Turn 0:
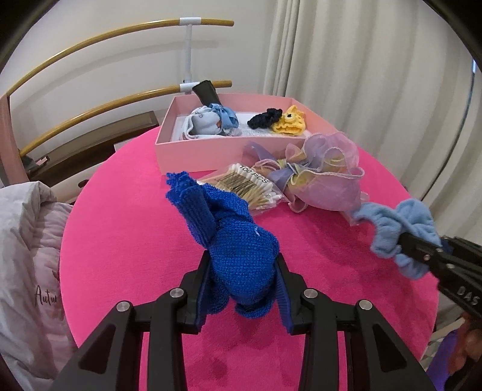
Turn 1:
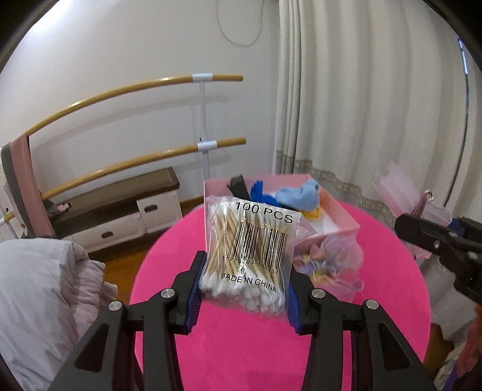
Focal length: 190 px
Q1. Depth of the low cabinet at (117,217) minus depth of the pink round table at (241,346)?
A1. approx. 946 millimeters

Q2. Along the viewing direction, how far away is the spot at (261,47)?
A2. approx. 1142 millimeters

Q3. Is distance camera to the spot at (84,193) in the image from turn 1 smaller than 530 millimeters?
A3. no

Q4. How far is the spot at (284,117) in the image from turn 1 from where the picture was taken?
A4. approx. 1543 millimeters

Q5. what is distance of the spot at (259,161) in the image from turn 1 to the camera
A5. approx. 1745 millimeters

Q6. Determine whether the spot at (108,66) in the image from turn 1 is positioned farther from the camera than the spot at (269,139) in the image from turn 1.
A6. no

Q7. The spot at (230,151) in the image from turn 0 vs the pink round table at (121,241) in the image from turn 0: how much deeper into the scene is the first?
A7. approx. 54 millimeters

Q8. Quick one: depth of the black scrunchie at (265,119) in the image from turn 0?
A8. approx. 330 millimeters

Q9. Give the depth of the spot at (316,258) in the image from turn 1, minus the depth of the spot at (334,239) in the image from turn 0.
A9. 80 millimeters

